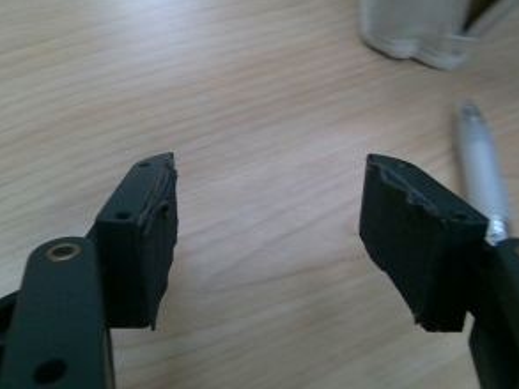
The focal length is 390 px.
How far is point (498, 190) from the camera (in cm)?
13.0
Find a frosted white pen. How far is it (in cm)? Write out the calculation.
Pixel: (486, 195)
Edges: (466, 176), (498, 168)
Size in the image = sqrt((498 - 466)**2 + (176 - 168)**2) = 33 px
Actual size ~ 1.1 cm
Distance from the camera = focal length * actual size / size in the image = 390 * 1.1 / 33 = 13.0 cm
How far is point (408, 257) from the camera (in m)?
0.078
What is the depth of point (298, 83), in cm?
15.9
